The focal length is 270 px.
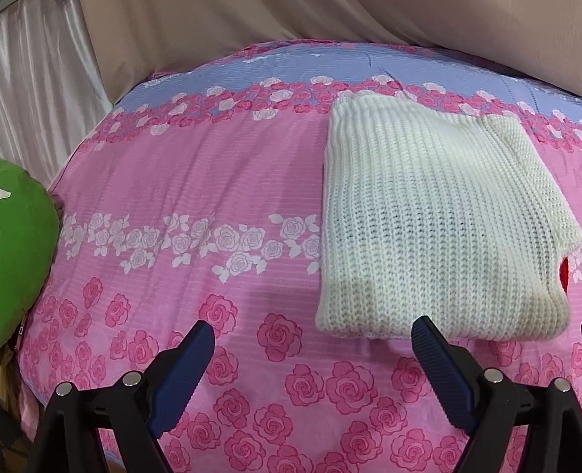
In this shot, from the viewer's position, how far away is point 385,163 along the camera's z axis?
0.205 m

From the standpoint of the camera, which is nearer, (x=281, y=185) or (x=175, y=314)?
(x=175, y=314)

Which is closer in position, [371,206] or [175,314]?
[371,206]

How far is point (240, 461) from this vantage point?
15.7cm

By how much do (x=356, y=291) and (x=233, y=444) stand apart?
0.156 meters

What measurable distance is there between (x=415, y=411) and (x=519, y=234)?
0.512 ft

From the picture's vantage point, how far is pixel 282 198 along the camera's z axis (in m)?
0.281

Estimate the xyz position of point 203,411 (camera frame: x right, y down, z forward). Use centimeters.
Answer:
(-7.5, 14.2, 18.4)

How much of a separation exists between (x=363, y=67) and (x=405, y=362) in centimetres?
47.2

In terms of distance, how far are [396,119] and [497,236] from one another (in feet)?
0.490

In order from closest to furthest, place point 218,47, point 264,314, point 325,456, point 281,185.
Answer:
1. point 325,456
2. point 264,314
3. point 281,185
4. point 218,47

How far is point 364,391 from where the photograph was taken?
6.85 inches

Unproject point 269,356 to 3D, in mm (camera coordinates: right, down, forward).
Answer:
(-18, 94, 201)

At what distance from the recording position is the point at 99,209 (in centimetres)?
34.1

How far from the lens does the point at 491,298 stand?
143 millimetres

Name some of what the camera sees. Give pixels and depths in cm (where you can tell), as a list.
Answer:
- pale curtain (22, 88)
- white knit sweater (437, 222): 17.0 cm
- pink rose-print bedspread (204, 204): 29.8 cm

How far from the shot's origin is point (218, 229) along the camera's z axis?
0.274 metres

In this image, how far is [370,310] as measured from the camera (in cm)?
16.5
